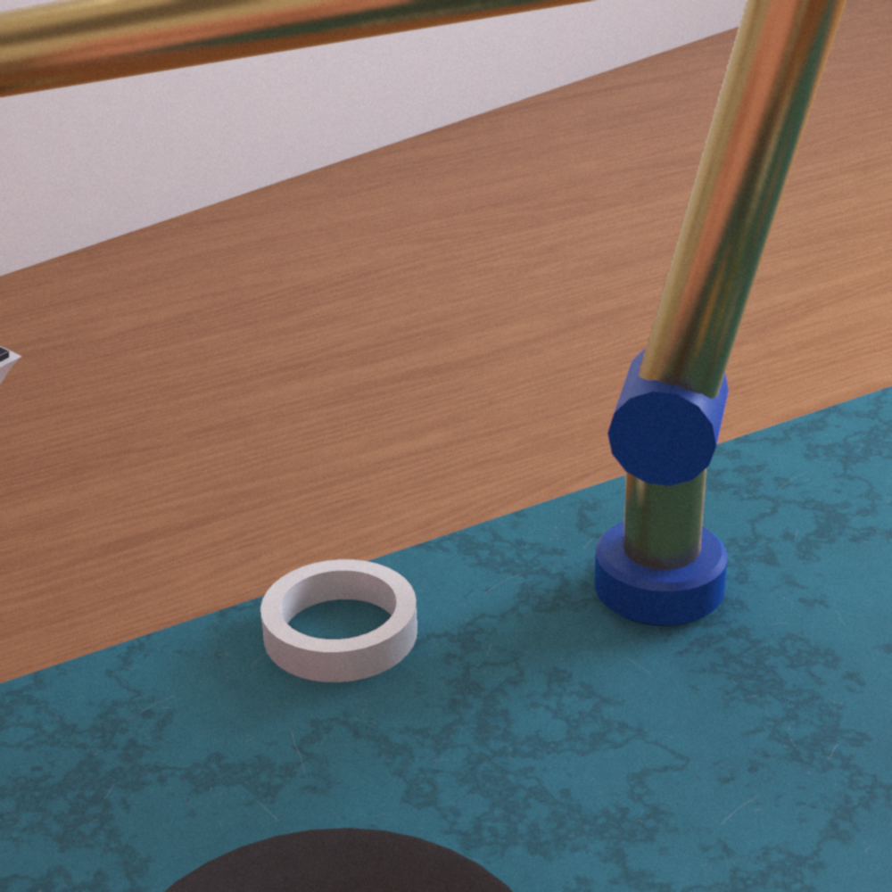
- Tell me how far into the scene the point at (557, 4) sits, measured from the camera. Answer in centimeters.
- 86.2 cm
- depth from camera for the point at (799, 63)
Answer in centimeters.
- 83.1 cm
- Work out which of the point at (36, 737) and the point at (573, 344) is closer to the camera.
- The point at (36, 737)
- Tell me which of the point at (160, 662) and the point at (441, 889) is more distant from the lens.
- The point at (160, 662)
